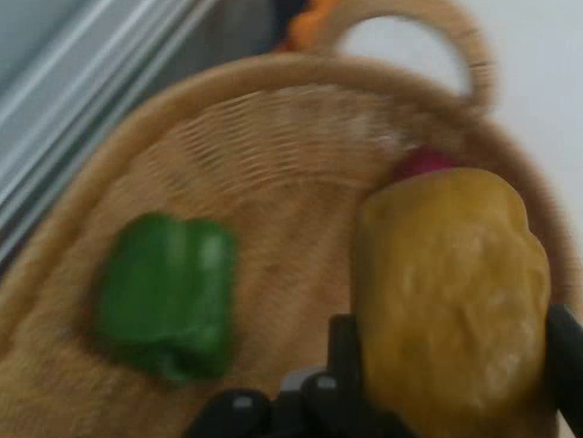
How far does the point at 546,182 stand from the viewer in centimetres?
37.4

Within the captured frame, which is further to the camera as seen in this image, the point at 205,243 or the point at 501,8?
the point at 501,8

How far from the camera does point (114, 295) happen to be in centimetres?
35.6

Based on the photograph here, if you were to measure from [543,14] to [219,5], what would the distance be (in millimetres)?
426

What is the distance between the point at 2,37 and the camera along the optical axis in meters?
0.564

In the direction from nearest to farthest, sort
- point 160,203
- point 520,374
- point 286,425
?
point 286,425
point 520,374
point 160,203

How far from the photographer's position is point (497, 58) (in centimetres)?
51.6

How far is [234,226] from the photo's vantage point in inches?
17.28

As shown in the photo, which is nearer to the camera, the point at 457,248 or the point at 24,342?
the point at 457,248

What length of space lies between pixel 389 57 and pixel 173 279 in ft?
0.850

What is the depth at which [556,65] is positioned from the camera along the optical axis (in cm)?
51.1

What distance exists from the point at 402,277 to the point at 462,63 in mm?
236

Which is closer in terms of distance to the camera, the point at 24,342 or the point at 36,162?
the point at 24,342

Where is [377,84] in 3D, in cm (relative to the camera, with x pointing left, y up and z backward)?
(-5.0, 7.8, -41.5)

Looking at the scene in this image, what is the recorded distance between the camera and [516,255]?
16.9cm

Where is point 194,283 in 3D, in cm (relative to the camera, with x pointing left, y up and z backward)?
(4.8, -3.2, -36.0)

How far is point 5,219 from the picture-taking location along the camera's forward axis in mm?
533

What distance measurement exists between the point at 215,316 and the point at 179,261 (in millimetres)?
34

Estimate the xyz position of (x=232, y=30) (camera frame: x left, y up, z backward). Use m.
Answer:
(0.073, 0.235, -0.900)

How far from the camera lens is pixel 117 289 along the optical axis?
0.357 metres

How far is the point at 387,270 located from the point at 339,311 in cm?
24.3

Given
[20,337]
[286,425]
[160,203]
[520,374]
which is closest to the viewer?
[286,425]

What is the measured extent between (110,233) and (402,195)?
250 millimetres
